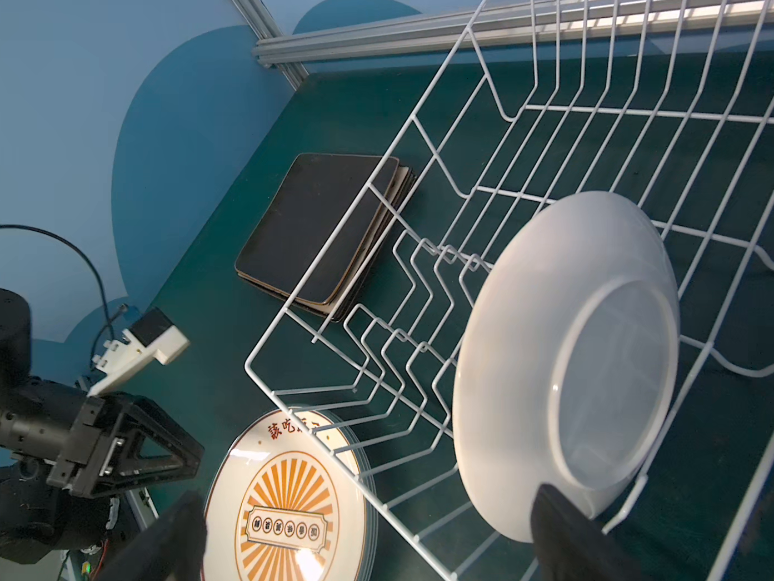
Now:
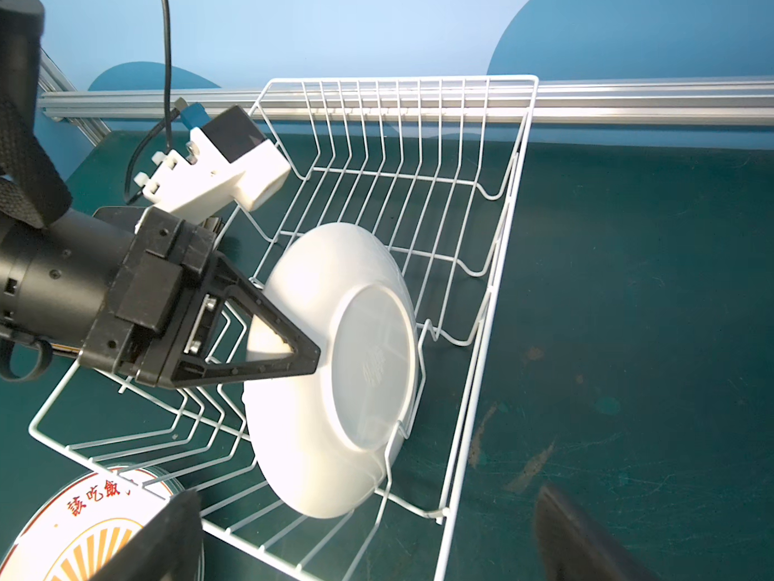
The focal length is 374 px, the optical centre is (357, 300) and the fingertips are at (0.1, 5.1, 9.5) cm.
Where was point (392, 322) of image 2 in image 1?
[639, 326]
